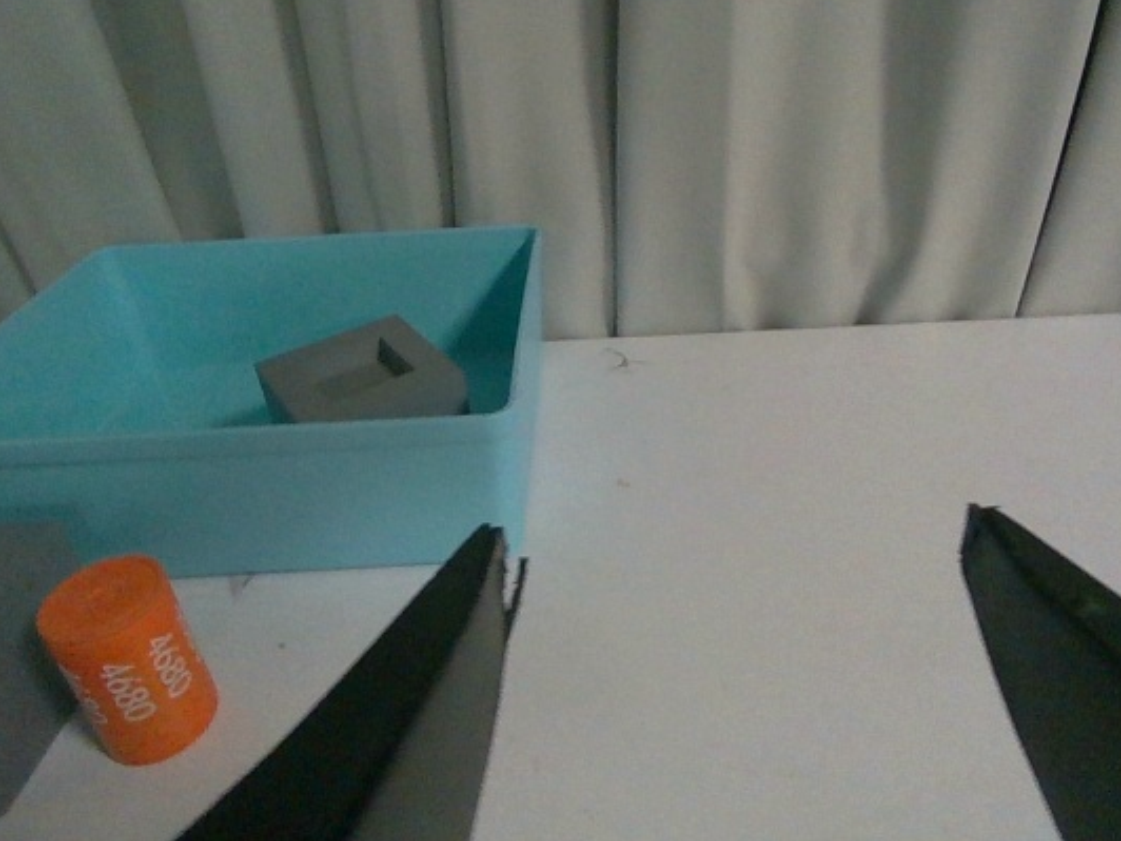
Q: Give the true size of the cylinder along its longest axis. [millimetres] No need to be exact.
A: 92 mm
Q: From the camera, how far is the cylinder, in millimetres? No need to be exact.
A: 331 mm
